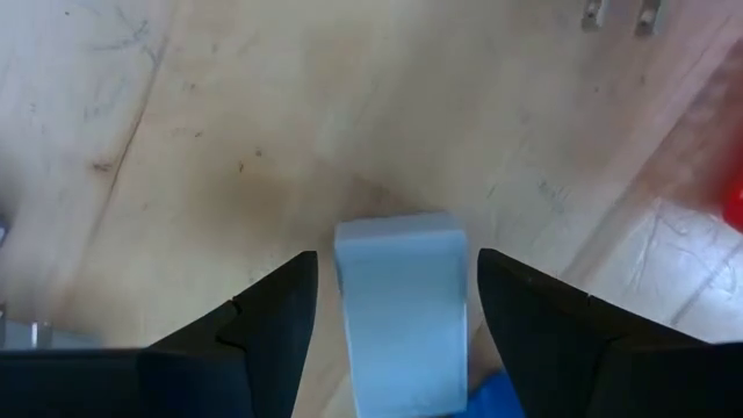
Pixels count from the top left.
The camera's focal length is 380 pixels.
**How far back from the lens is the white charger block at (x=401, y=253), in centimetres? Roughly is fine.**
Roughly 10 cm.

